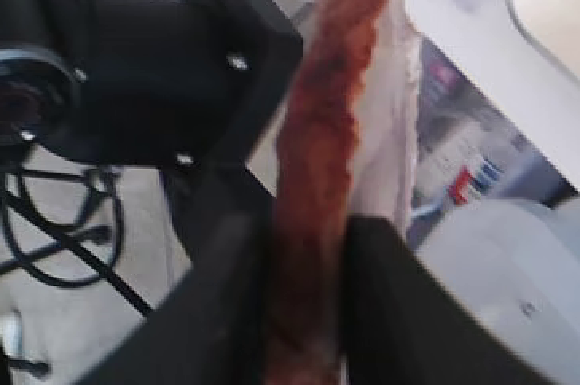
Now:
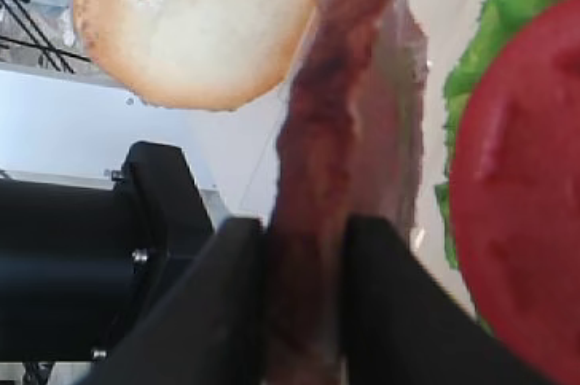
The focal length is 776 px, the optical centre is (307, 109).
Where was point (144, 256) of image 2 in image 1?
[239, 60]
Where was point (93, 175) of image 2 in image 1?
hidden
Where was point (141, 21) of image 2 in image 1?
out of view
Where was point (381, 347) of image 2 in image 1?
on the gripper
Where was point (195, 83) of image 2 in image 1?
out of view
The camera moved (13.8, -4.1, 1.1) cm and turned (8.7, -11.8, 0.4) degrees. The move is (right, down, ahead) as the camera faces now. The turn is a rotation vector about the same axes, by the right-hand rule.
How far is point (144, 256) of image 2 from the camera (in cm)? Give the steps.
In image 1: (239, 60)
Lens distortion: small
Without the rotation = (239, 60) rotated by (-8.7, 11.8, -0.4) degrees = (400, 178)
Shift in x = 400 - 144 = 256 px
Pixels from centre = 400 - 307 = 93 px
Depth = (focal length * move right - pixels from centre * move ahead) / shift = (776 * 13.8 - 93 * 1.1) / 256 = (10708.8 - 102.3) / 256 = 10606.5 / 256 = 41.4 cm
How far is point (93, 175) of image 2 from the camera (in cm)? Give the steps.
In image 1: hidden, so can't triangulate
Depth by eye ≈ 97.0 cm
